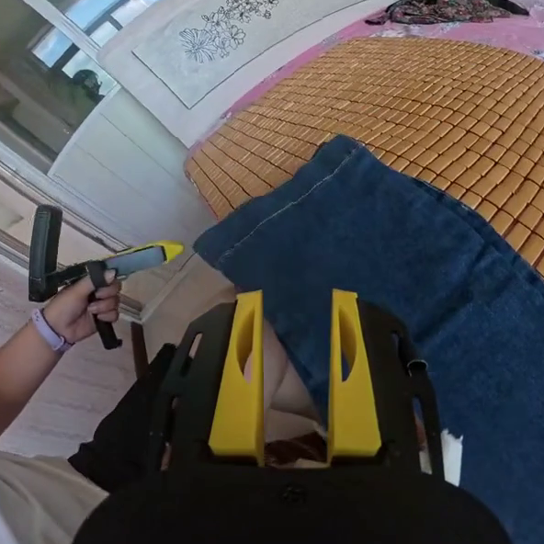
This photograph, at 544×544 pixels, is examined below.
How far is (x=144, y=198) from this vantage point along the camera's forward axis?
1.14 metres

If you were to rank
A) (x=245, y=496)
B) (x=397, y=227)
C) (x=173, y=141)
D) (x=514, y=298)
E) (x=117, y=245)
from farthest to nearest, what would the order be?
(x=117, y=245) > (x=173, y=141) > (x=397, y=227) > (x=514, y=298) > (x=245, y=496)

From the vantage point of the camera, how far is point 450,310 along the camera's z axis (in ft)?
0.76

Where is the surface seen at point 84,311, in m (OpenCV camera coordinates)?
(-0.250, 0.046, 0.290)

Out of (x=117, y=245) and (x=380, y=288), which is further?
(x=117, y=245)

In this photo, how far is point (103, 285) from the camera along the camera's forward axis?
0.963ft

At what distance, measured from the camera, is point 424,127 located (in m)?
0.37

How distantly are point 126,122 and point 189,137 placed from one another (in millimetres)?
293

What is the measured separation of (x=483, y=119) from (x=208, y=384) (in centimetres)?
54.7

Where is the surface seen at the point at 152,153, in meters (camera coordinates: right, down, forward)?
(-0.535, -0.528, 1.021)

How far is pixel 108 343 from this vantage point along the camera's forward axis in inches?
12.32

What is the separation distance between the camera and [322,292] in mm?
324

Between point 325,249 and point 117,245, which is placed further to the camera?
point 117,245

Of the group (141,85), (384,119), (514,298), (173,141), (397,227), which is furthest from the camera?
(173,141)

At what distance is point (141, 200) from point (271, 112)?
0.77 meters

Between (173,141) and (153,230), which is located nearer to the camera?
(173,141)

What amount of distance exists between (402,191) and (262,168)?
340mm

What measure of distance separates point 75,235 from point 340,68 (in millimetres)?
1339

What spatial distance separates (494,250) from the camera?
8.95 inches

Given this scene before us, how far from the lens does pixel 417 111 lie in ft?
1.29

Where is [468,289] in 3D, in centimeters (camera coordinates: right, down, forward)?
(21.3, 1.5, 22.9)

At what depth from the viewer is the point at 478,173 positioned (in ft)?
0.93

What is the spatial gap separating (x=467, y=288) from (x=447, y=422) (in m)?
0.14
